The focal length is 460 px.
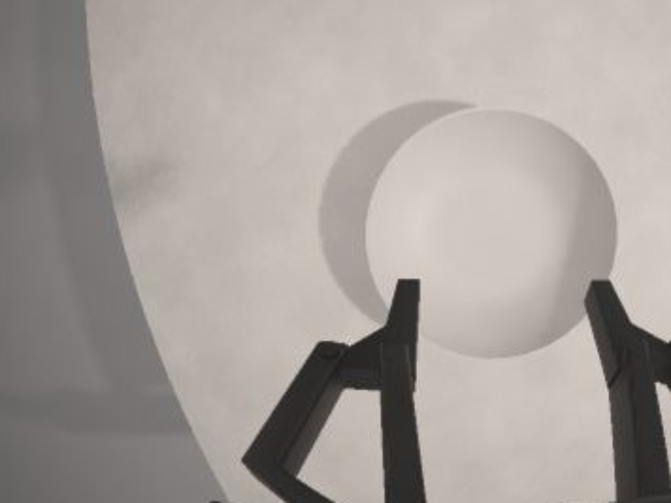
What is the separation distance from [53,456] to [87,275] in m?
0.762

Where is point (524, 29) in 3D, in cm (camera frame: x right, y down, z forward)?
(14.7, -17.5, 31.1)

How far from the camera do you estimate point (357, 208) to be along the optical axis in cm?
35.5

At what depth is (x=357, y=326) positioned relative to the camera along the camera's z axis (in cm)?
36.4

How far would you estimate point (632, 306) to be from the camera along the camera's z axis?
313 mm

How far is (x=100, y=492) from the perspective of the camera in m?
1.347

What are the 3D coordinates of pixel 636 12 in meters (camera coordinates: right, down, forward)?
(0.246, -0.197, 0.286)

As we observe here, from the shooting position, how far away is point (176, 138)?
387 mm

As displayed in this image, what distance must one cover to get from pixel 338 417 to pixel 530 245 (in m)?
0.211

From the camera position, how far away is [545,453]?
0.340 metres

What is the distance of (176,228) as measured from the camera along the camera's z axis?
1.293 feet

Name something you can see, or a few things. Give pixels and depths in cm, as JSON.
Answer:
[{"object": "bowl", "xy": [494, 230], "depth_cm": 32.9}]

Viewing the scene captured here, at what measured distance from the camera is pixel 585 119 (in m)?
0.308
